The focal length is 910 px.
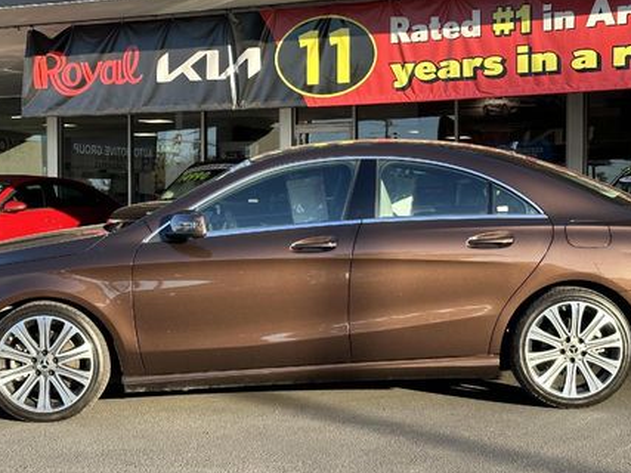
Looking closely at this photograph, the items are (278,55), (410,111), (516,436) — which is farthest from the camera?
(410,111)

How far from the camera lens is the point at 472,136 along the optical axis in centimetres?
1489

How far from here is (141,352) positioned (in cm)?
529

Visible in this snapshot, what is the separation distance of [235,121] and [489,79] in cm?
691

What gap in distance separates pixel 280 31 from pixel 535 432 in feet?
27.6

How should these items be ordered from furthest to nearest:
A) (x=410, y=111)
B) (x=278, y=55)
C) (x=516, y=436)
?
(x=410, y=111), (x=278, y=55), (x=516, y=436)

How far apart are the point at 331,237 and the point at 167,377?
128 cm

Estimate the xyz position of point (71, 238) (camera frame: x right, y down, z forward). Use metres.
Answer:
(-1.49, 0.01, 5.51)

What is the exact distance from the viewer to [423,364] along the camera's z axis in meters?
5.36

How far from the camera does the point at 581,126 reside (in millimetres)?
14205

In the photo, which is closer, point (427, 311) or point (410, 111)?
point (427, 311)

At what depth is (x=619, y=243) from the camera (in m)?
5.36

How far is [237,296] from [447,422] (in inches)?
55.7

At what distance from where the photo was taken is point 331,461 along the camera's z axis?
4498 millimetres

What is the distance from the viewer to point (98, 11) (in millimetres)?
12217

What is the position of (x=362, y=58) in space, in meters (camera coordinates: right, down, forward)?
(0.61, -2.31, 11.90)

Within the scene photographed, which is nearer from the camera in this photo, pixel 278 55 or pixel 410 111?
pixel 278 55

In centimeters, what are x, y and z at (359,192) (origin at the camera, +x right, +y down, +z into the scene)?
(27, -26, 548)

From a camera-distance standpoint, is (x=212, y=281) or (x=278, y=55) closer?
(x=212, y=281)

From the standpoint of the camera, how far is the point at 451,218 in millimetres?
5470

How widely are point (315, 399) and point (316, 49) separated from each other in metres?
7.26

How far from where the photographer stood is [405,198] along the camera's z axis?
5.51 meters

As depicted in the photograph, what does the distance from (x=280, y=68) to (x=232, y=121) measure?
509 cm
